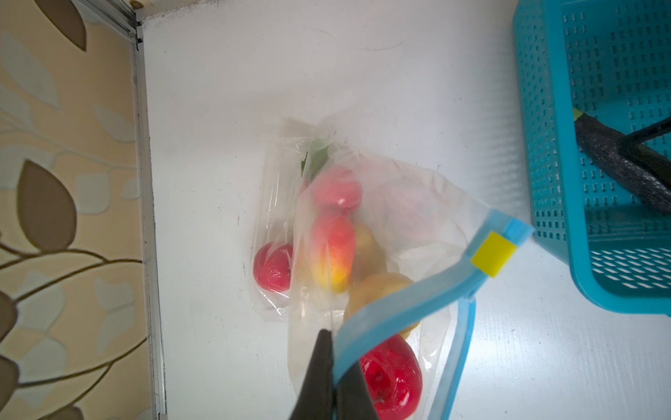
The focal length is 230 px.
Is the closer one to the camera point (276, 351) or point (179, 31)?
point (276, 351)

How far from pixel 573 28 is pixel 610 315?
12.81 inches

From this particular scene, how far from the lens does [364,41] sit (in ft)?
1.092

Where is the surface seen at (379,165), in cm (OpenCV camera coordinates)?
(6.1, -5.7, 31.9)

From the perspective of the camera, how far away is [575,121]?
269mm

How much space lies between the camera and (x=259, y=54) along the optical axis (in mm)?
359

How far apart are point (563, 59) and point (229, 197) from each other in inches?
15.76

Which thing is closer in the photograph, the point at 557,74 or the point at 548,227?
the point at 557,74

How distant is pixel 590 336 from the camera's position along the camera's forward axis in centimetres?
27.3

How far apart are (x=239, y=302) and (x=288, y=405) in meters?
0.150

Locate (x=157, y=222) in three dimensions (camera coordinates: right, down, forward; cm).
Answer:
(-28.6, 1.9, 37.5)

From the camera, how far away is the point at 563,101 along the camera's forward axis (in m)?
0.195

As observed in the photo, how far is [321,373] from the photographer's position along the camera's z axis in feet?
0.230

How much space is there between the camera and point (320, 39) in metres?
0.344

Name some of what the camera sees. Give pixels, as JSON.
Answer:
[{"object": "zipper", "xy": [399, 302]}]

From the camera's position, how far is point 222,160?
0.360m

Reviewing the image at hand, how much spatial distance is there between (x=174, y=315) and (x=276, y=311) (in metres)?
0.169
